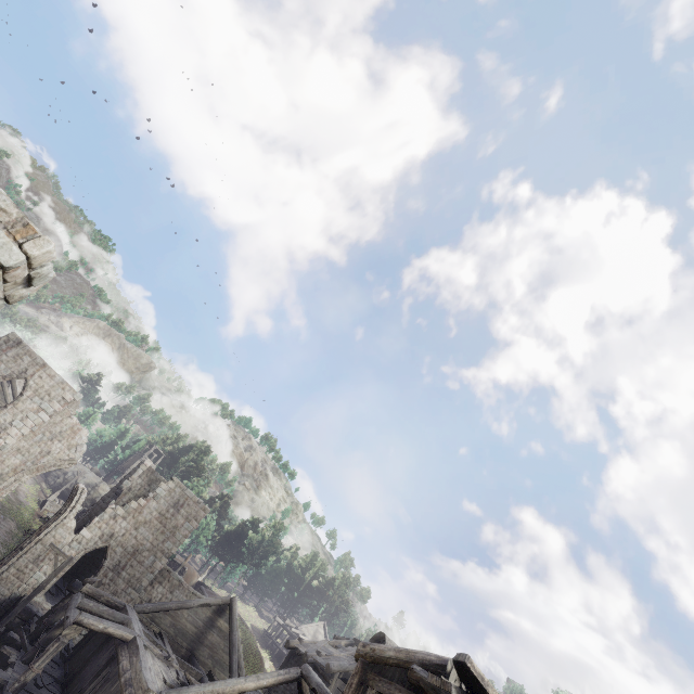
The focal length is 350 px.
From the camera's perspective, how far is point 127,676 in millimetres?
12617

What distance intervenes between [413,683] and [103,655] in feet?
52.8

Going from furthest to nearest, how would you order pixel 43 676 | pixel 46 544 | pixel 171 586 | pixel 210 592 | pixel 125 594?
pixel 210 592 > pixel 171 586 > pixel 125 594 > pixel 46 544 > pixel 43 676

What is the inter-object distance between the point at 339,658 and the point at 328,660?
1.21m

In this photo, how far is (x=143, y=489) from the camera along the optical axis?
30.7 meters

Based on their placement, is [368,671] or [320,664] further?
[320,664]

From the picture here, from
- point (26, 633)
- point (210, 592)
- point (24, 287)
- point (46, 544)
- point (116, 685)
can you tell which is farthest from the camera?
point (210, 592)

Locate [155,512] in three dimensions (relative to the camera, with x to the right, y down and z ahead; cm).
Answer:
(-1448, 1251, 2625)

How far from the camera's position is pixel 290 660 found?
25.6 metres

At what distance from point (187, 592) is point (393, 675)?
2697 centimetres

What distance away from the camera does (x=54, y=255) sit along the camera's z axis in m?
6.06

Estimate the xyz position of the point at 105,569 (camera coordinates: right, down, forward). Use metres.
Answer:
(-16.46, 15.20, 23.67)

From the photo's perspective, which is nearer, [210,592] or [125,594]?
[125,594]

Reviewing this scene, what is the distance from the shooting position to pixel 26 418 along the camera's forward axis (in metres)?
22.7

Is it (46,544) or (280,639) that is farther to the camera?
(280,639)

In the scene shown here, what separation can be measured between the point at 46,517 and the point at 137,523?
22.2 meters

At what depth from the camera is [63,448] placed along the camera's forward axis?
23828mm

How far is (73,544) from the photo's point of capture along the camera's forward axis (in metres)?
23.0

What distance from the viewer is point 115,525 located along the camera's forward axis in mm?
24562

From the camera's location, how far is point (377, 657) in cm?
779

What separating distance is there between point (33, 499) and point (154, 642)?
3624 centimetres

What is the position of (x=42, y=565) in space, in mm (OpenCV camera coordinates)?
(-19175, 13774, 21875)

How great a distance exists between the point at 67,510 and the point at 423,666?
26.1 meters
